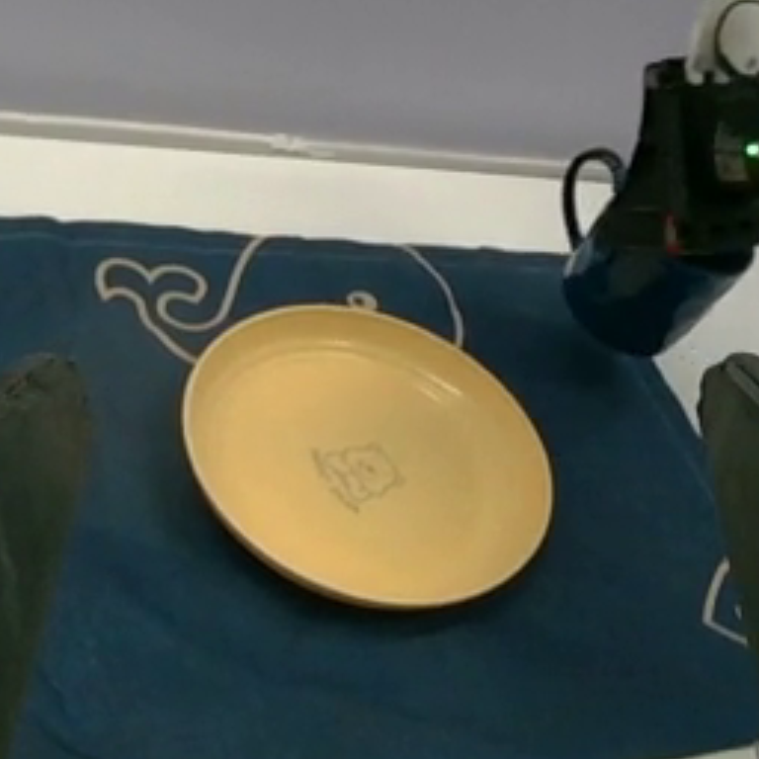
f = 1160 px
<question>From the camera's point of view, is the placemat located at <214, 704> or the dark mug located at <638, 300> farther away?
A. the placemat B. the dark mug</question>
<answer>B. the dark mug</answer>
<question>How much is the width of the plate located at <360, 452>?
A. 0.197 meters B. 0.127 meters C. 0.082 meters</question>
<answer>A. 0.197 meters</answer>
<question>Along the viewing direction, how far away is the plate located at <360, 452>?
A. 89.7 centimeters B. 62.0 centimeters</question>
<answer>B. 62.0 centimeters</answer>
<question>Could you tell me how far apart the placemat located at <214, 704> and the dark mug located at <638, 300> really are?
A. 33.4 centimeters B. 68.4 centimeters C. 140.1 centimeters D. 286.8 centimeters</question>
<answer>A. 33.4 centimeters</answer>
